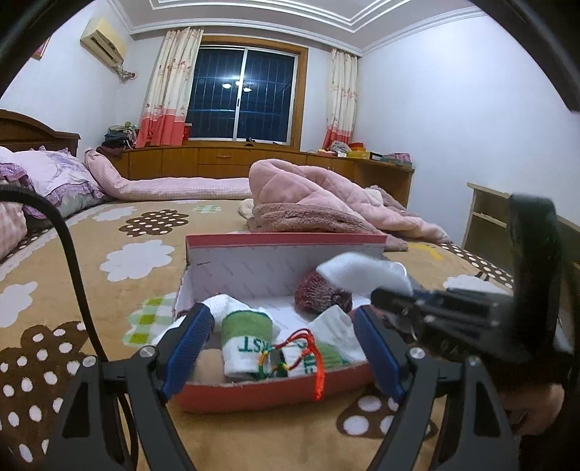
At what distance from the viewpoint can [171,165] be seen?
6.298ft

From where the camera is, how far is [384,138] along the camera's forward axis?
6.668ft

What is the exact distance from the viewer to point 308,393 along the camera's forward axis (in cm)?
14.0

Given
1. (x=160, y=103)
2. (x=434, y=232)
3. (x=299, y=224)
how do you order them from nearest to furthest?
(x=299, y=224) < (x=434, y=232) < (x=160, y=103)

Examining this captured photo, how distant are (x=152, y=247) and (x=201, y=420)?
391 mm

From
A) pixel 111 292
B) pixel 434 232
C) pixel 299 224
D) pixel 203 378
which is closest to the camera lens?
pixel 203 378

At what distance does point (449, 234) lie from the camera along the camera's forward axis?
1.374 meters

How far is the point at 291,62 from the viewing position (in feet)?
7.347

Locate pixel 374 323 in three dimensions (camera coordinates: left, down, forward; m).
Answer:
(-0.043, 0.035, 0.091)

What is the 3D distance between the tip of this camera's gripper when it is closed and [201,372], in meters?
0.076

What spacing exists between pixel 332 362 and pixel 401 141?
2320mm

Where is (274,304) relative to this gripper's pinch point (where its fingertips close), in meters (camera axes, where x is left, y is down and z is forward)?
(0.007, 0.038, 0.148)

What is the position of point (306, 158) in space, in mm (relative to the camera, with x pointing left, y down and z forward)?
(-289, -967, 2257)

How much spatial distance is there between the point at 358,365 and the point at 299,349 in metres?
0.048

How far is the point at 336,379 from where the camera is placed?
5.48 inches

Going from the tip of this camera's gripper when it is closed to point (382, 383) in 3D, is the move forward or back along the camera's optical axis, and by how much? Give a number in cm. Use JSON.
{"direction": "back", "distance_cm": 6.3}

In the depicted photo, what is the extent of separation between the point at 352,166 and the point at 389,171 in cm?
40.8

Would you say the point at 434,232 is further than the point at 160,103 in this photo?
No

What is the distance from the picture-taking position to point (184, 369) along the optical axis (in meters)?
0.075

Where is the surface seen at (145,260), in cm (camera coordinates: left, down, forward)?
(25.4, 2.4, 36.6)

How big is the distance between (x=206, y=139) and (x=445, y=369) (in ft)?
9.509

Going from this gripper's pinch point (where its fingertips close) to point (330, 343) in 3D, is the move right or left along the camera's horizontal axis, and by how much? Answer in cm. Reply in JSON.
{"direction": "right", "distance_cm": 4.7}

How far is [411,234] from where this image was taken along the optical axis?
23.25 inches

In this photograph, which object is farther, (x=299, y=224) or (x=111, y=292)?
(x=299, y=224)

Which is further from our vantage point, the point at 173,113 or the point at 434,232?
the point at 173,113

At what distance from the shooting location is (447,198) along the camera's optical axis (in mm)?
1363

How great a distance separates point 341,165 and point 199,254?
90.31 inches
